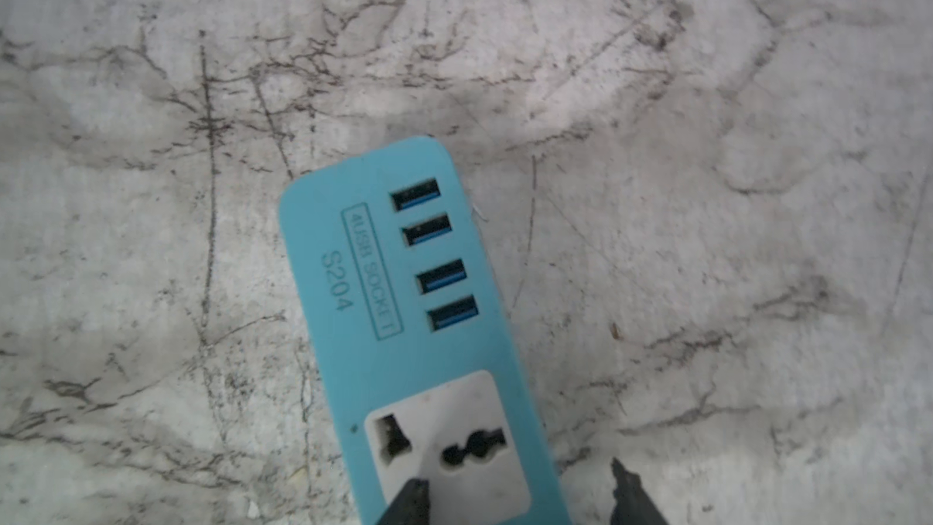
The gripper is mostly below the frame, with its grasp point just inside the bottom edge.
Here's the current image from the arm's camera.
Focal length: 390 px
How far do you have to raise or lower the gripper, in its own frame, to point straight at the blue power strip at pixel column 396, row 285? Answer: Up 0.044 m.
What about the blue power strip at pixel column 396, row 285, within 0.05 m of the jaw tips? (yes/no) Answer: No.
